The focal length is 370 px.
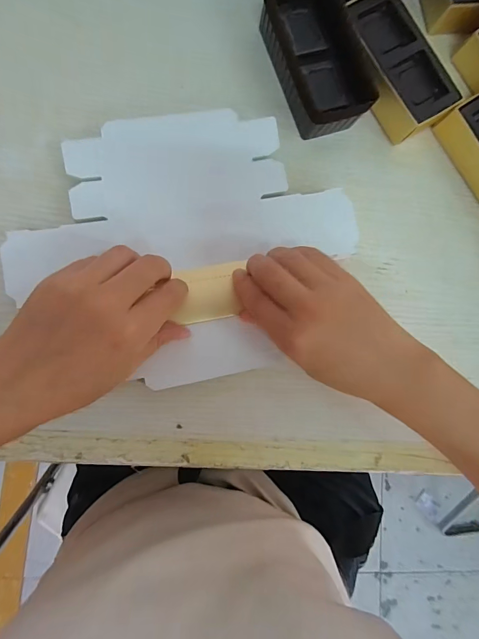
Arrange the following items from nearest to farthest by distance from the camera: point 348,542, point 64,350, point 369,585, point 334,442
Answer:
point 64,350 < point 334,442 < point 348,542 < point 369,585

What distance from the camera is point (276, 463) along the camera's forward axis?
0.281 metres

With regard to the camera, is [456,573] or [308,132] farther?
[456,573]

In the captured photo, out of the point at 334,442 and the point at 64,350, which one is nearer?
the point at 64,350

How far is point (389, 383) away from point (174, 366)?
5.45 inches

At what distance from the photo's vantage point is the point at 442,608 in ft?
3.462

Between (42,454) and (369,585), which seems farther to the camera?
(369,585)

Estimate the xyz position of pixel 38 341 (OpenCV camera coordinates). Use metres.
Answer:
(-0.103, 0.011, 0.188)

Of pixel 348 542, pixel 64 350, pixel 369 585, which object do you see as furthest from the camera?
pixel 369 585

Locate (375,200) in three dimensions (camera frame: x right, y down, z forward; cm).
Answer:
(11.8, -10.4, 31.9)

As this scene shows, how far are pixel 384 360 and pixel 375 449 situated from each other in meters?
0.105

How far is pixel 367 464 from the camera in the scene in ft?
0.969

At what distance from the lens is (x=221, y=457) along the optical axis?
0.276m

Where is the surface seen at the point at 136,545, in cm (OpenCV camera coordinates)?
(-7.3, 15.9, 26.6)

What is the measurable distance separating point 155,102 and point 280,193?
0.130m

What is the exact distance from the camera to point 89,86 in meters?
0.285

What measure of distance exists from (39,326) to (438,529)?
3.983 ft

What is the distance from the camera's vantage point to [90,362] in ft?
0.623

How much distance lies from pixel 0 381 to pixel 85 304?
0.057 metres

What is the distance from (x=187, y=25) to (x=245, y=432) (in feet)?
1.096

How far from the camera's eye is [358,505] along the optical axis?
0.471 meters

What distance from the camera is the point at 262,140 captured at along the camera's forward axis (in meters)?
0.276

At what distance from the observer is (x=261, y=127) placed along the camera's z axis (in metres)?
0.275
